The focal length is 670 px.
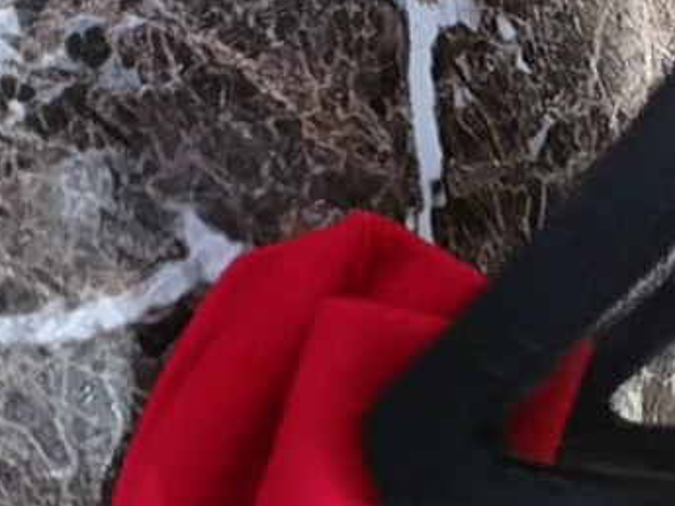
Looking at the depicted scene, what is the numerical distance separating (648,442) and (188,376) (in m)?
0.075

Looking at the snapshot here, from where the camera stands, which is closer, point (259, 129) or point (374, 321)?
point (374, 321)

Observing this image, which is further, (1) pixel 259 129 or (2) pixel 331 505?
(1) pixel 259 129

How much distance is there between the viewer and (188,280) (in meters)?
0.091

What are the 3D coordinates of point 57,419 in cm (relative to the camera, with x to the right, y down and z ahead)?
(-3.7, 2.1, 8.1)

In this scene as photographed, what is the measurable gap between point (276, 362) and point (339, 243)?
1.9cm

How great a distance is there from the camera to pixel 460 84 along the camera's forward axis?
0.378 ft

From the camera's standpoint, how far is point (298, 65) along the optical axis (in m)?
0.099

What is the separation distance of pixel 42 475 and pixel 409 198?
0.231ft

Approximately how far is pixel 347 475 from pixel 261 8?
67 mm

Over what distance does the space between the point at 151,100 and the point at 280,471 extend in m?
0.051

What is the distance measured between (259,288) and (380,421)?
0.094 ft

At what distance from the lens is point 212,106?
9.2 cm

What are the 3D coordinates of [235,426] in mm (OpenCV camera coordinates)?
(-13, 22, 85)

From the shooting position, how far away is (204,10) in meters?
0.091

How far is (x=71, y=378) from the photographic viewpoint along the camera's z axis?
82 millimetres

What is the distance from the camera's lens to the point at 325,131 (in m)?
0.101

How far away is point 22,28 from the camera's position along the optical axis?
0.078 meters

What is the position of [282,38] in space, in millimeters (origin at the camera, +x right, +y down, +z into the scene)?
(-8, -32, 97)

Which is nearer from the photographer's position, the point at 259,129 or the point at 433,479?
the point at 433,479

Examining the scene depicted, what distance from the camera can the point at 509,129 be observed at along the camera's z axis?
4.78 inches
